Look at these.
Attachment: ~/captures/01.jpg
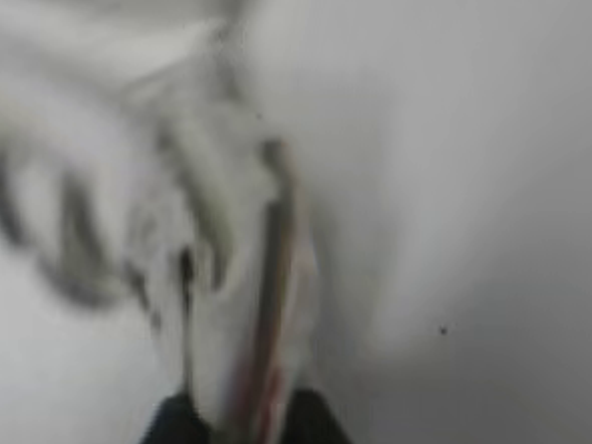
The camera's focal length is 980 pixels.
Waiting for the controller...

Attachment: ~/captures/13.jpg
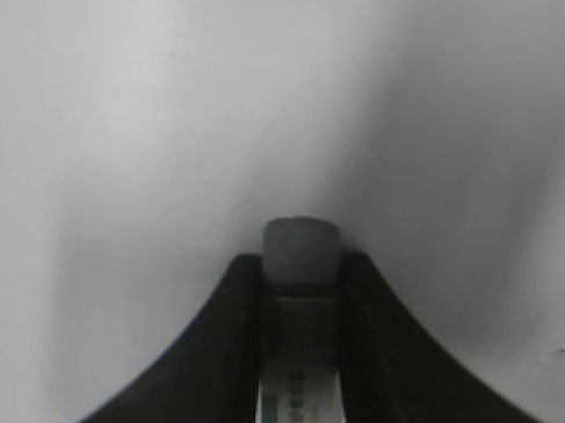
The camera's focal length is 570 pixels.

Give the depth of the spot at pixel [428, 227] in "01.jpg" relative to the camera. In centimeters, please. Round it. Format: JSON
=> {"answer_cm": 12}
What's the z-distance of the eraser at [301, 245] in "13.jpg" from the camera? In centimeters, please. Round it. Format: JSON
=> {"answer_cm": 11}
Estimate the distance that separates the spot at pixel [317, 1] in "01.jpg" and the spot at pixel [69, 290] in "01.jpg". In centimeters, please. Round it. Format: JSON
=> {"answer_cm": 5}
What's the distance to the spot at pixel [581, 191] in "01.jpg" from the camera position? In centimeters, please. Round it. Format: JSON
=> {"answer_cm": 12}
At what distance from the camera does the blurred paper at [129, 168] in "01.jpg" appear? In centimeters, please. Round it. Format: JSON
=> {"answer_cm": 12}
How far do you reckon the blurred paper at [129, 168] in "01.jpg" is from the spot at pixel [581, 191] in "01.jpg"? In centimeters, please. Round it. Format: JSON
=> {"answer_cm": 5}
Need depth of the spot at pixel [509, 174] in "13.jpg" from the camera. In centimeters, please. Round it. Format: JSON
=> {"answer_cm": 10}
